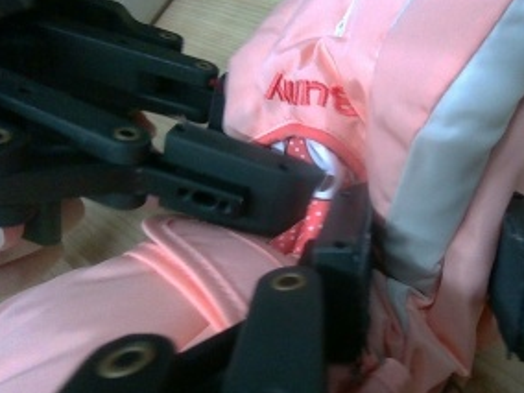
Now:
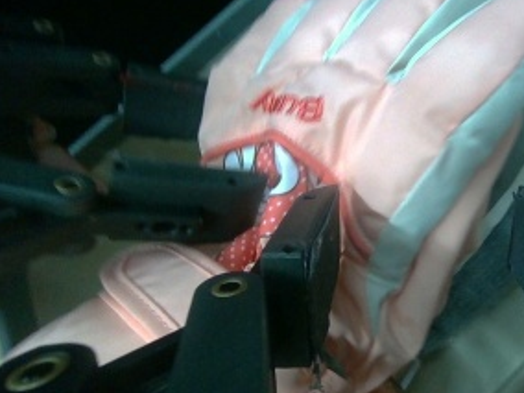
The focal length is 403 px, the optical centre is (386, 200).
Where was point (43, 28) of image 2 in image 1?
moved
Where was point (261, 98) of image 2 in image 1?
moved
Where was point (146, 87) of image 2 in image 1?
moved
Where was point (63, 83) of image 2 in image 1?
moved
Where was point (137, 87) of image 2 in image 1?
moved
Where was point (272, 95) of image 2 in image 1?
moved
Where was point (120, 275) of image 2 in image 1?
moved
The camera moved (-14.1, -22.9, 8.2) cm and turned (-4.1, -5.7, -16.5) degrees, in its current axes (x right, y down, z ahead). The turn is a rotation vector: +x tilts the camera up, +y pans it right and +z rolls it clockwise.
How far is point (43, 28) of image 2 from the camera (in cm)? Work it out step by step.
Same point in image 1: it moved, so can't triangulate
Depth ≈ 13.0 cm
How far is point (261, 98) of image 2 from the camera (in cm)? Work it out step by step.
Same point in image 1: it moved, so can't triangulate
Depth ≈ 10.9 cm
